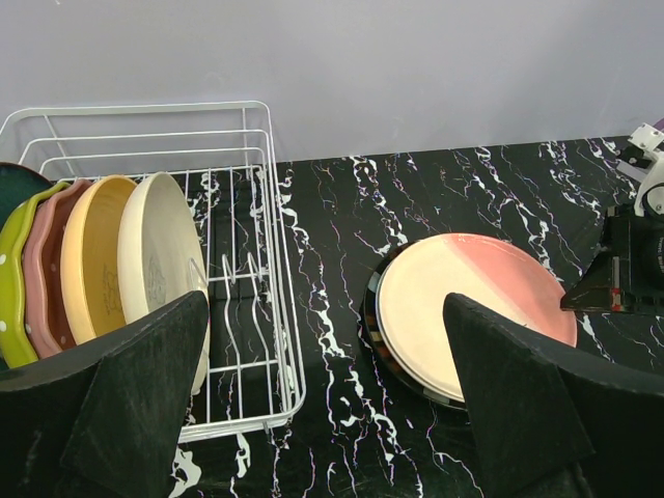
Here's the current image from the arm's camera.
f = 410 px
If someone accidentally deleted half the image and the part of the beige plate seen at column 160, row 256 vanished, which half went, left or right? Left.
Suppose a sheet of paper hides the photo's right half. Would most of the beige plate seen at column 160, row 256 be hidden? No.
